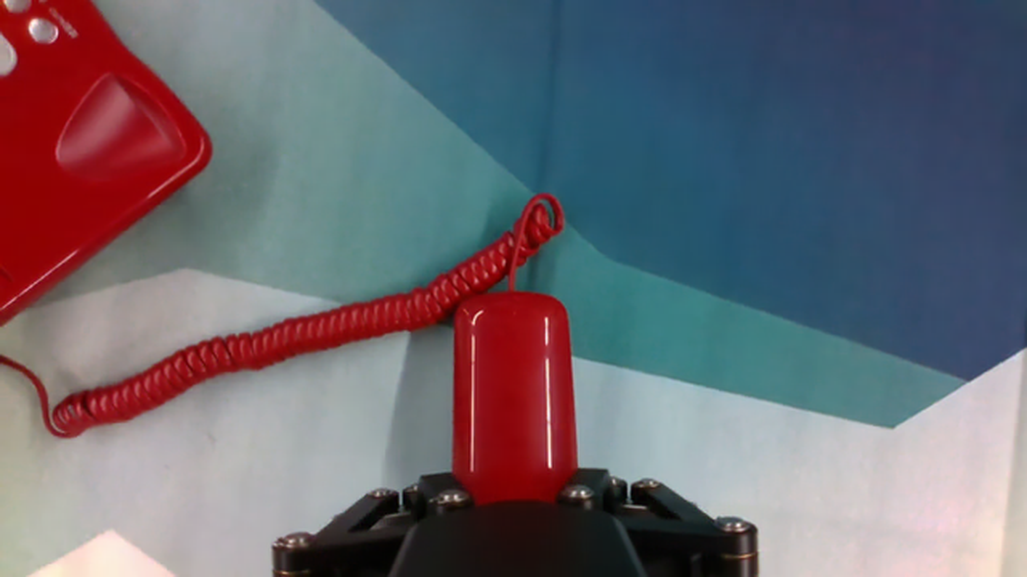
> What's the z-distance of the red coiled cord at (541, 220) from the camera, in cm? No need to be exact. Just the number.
29
